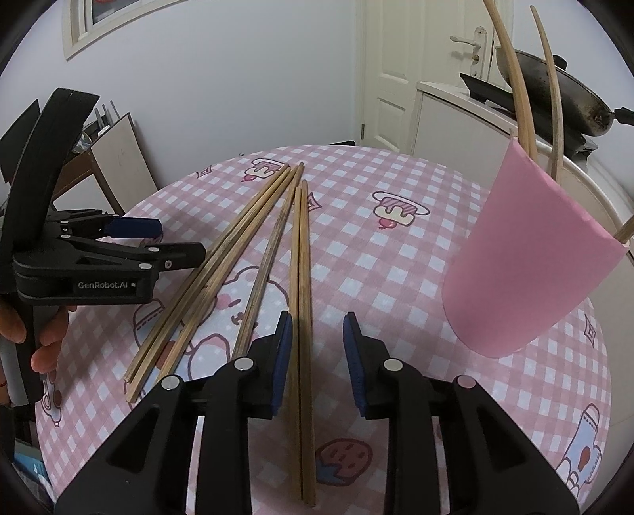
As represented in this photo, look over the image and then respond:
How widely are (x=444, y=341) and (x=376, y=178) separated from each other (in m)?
0.173

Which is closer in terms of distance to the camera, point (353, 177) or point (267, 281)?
point (267, 281)

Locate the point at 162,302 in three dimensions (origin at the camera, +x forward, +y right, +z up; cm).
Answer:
(15.3, -11.2, -3.1)

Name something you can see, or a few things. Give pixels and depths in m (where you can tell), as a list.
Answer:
- pink cup (531, 262)
- table (357, 246): 0.179 m

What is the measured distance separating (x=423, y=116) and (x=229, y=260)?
1.579 feet

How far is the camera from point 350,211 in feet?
0.672

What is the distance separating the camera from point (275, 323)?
0.143m

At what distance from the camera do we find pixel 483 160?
1.070 ft

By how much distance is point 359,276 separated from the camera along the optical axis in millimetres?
162

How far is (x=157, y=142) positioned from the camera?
1.086m

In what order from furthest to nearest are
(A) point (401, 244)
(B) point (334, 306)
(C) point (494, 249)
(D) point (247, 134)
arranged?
(D) point (247, 134), (A) point (401, 244), (B) point (334, 306), (C) point (494, 249)

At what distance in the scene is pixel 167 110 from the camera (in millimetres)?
984

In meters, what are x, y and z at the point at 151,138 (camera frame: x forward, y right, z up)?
(1.051, -0.938, 0.689)

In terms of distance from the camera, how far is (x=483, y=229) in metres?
0.101

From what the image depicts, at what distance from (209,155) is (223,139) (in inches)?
5.14

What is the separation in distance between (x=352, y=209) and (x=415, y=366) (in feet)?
0.448

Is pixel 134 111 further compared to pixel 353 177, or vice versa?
pixel 134 111

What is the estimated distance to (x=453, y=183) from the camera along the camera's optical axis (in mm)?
233
